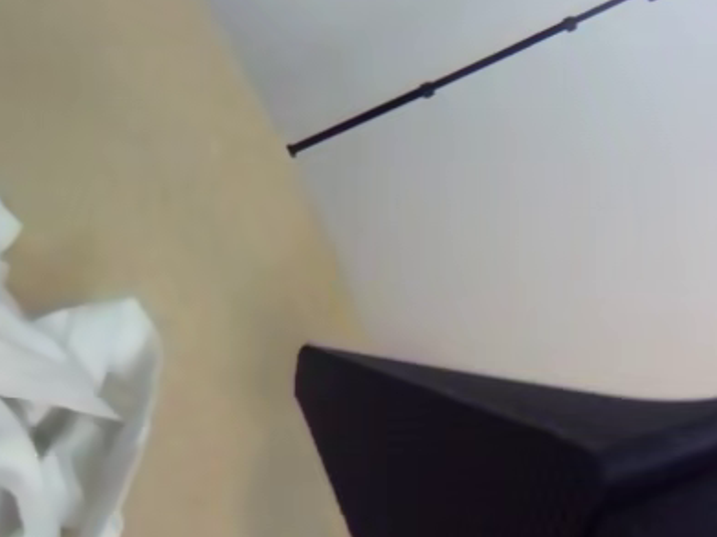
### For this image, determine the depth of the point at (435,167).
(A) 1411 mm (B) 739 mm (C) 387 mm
A

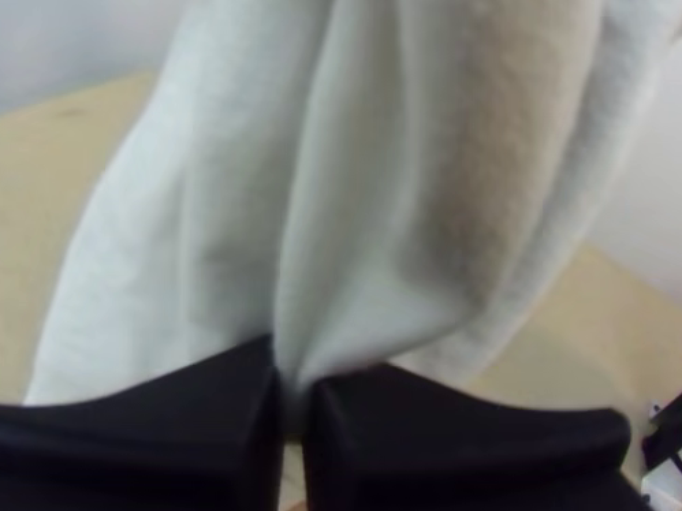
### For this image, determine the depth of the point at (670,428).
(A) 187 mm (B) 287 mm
B

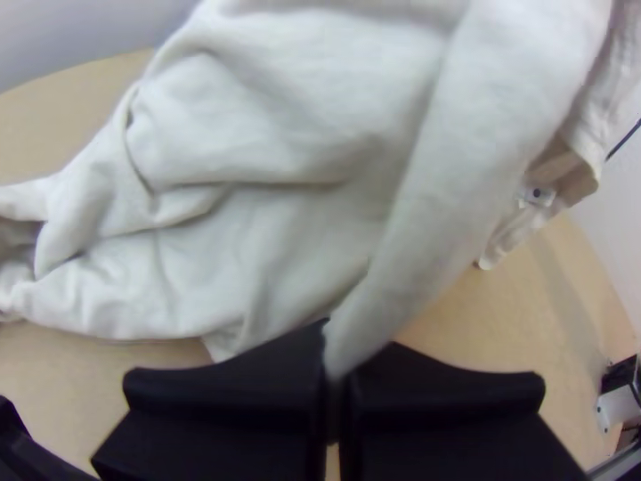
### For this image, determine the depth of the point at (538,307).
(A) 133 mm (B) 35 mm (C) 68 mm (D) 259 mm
D

